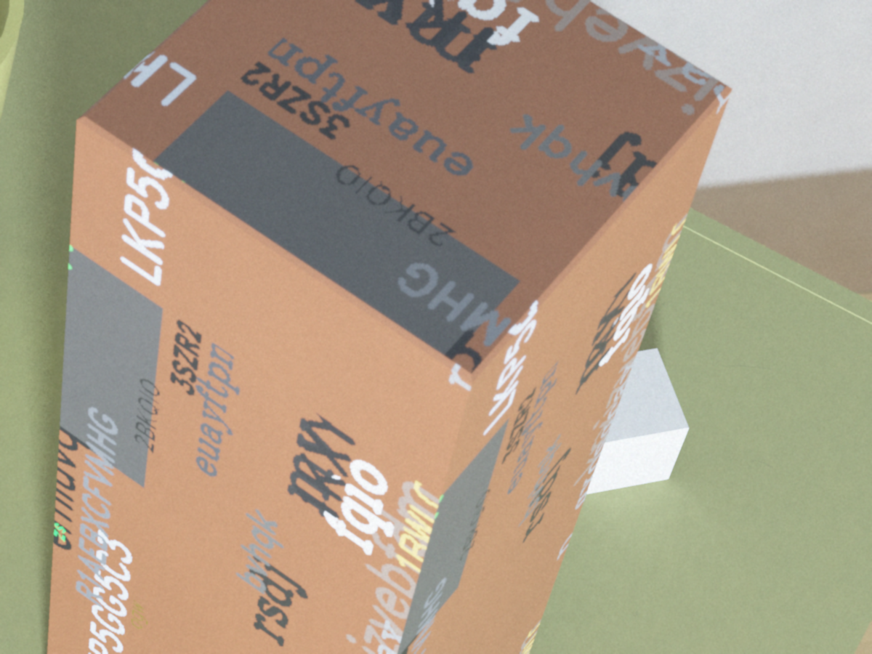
**Question:** How far apart, point to point, are point [620, 157] and point [51, 487] (centimeters)?
**Answer:** Best guess: 22.6 cm.

**Question:** How far apart, point to point, are point [171, 603] and point [661, 358] (centimeters)?
**Answer:** Best guess: 18.6 cm.

**Question:** How far apart, point to point, are point [336, 586] and point [251, 486] (centimeters)?
**Answer:** Best guess: 2.3 cm.

